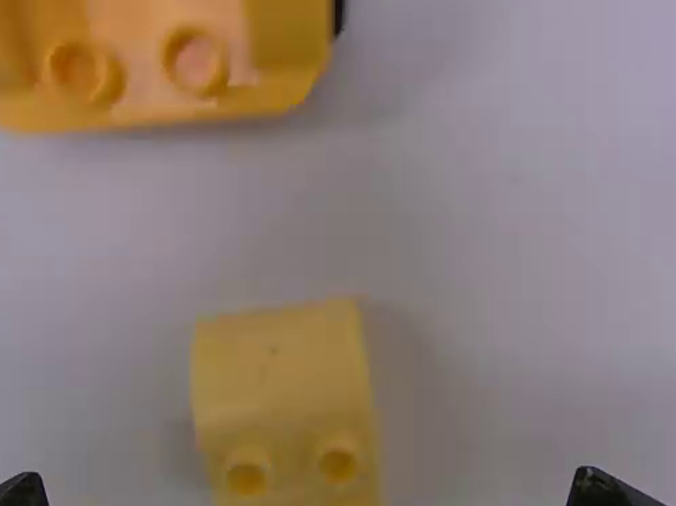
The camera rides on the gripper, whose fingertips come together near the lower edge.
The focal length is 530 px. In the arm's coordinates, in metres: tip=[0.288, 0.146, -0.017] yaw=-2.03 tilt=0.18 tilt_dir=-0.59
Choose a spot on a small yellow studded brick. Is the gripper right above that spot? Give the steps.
Small yellow studded brick: pixel (288, 430)
Going straight down, the gripper lands at: (309, 501)
Gap right in the image ≈ -0.003 m
Gap up in the image ≈ 0.015 m
Image right, in the arm's axes = (cos(yaw), sin(yaw)) = (cos(-2.03), sin(-2.03)) = (-0.443, -0.896)
Image up, in the arm's axes = (-sin(yaw), cos(yaw)) = (0.896, -0.443)
Move = gap right · image right + gap up · image up = -0.003 · (-0.443, -0.896) + 0.015 · (0.896, -0.443) = (0.015, -0.004) m
Target = tip + move = (0.288, 0.146) + (0.015, -0.004) = (0.303, 0.142) m
Length of the move = √(0.015² + (-0.004)²) = 0.016 m
Lined up (within 0.02 m)? 0.016 < 0.02, so yes
